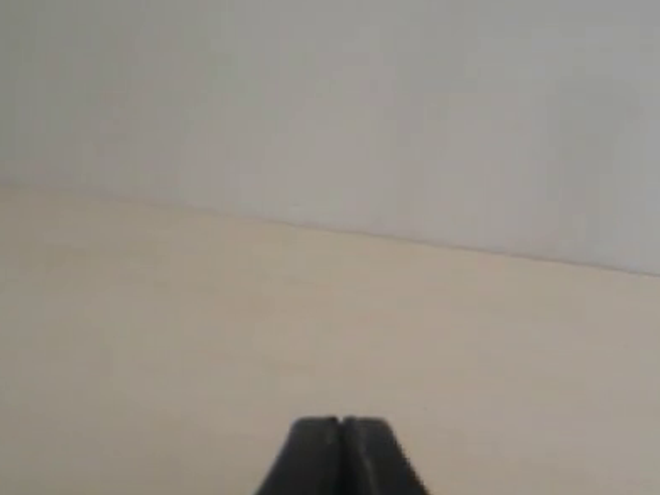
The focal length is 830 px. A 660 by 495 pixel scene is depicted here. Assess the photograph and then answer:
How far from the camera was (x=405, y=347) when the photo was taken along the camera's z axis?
22.21 inches

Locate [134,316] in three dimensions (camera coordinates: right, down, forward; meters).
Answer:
(-0.130, 0.046, 0.554)

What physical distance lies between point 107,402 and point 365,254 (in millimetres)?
272

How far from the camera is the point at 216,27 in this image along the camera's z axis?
63.2 centimetres

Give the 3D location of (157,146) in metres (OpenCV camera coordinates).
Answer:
(-0.141, -0.083, 0.685)

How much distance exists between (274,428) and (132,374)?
0.095 metres

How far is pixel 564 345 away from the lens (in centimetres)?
59.3

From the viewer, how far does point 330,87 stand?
2.136 ft

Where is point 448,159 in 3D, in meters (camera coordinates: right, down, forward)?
(0.096, -0.072, 0.677)

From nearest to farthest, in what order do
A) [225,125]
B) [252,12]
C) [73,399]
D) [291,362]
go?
[73,399] → [291,362] → [252,12] → [225,125]

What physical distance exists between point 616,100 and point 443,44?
0.143 meters

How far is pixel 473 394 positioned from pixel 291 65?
28.9 cm

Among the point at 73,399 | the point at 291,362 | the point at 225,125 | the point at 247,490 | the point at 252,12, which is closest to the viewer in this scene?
the point at 247,490

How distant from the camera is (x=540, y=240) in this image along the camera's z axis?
70.9cm

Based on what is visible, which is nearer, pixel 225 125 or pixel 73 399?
pixel 73 399

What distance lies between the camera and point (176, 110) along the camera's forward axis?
66.9 centimetres

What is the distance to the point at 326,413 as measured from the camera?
1.612 feet

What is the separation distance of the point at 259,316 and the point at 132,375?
0.107m

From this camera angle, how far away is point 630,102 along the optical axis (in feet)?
2.114

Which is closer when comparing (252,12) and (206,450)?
(206,450)

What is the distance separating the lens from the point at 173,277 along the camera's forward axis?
60.5 centimetres

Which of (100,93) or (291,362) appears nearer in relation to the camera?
(291,362)

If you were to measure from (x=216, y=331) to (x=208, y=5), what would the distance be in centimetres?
24.7
